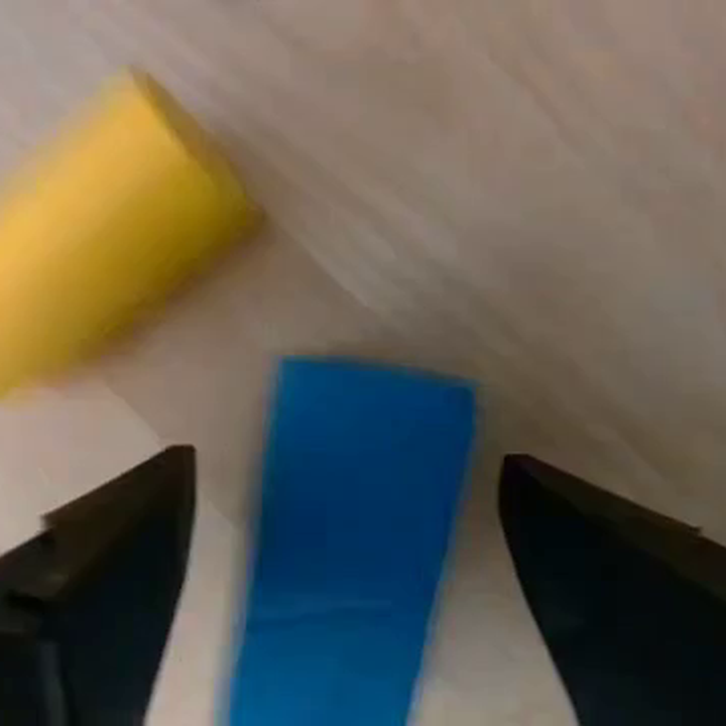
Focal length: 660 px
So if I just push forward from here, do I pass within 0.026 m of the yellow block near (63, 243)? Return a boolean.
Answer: False
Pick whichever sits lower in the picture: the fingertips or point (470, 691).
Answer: Point (470, 691)
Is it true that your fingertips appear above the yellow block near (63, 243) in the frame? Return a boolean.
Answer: False
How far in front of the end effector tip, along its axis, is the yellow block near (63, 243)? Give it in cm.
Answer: 1.1 cm
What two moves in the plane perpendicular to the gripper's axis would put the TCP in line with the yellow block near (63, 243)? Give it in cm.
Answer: 4.9 cm left, then 3.8 cm up
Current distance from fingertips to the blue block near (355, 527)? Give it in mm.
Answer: 16 mm
